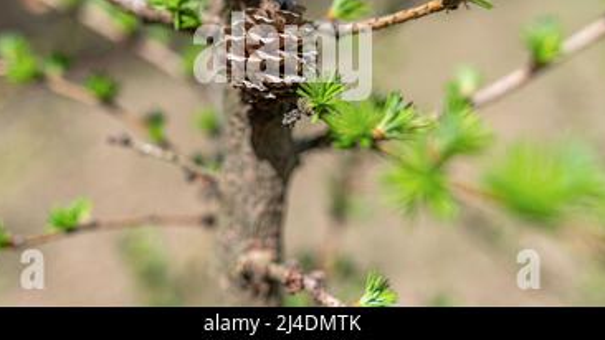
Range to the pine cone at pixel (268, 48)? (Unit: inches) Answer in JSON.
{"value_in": 11.2}

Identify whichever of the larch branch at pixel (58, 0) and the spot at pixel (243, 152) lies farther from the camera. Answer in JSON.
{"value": "larch branch at pixel (58, 0)"}

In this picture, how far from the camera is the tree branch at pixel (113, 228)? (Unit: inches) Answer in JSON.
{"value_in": 14.3}

